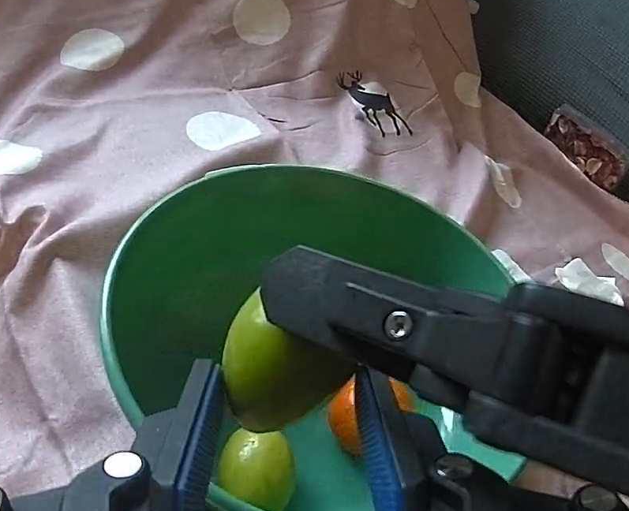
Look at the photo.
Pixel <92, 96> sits 40 centimeters from the camera.
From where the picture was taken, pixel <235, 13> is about 50 centimeters away.
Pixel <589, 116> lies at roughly 57 centimeters from the camera.
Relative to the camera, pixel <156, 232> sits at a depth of 22 centimeters.
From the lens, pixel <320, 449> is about 23 centimeters away.
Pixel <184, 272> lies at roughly 24 centimeters from the camera.
